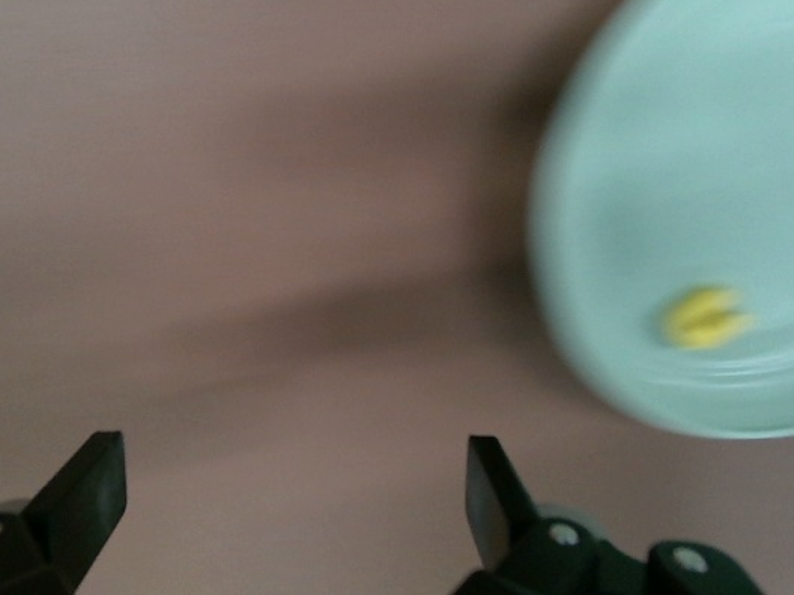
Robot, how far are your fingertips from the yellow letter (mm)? 173
